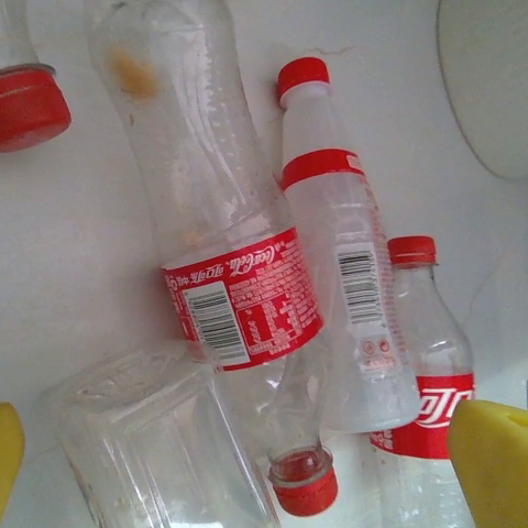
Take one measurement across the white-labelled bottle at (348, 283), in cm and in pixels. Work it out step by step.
True size ≈ 20.0 cm
Edge pixels: (308, 58), (375, 429)
Size in pixels = √((375 − 308)² + (429 − 58)²) = 377 px
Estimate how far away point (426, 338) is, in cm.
25.0
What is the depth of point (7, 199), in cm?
16.9
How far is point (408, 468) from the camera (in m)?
0.25
